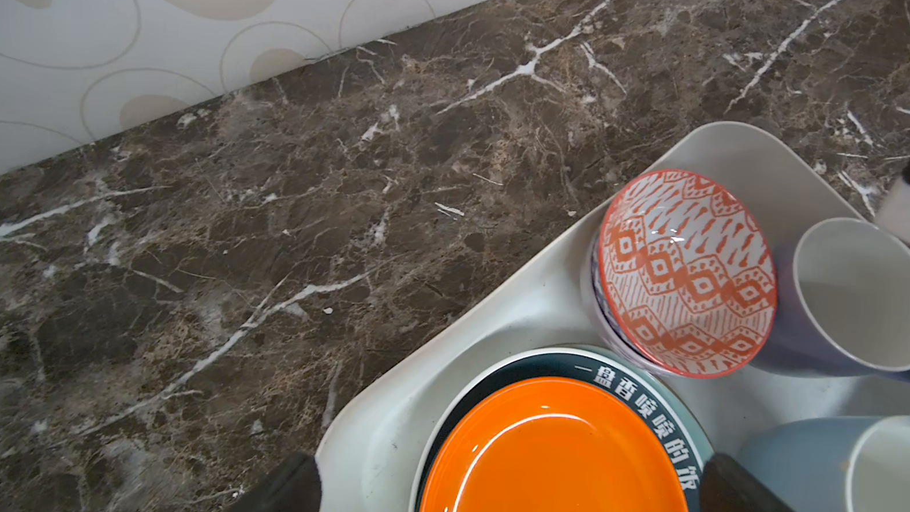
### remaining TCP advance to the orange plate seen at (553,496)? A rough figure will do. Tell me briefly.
8 cm ahead.

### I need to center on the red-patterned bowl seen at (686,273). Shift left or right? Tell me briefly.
I'm going with right.

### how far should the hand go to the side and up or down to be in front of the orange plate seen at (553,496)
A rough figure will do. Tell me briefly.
Just 3 cm right and 13 cm down.

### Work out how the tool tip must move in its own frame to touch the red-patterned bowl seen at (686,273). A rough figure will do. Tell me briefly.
It's 13 cm right, 5 cm down and 18 cm forward.

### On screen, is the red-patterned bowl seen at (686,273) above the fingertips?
Yes.

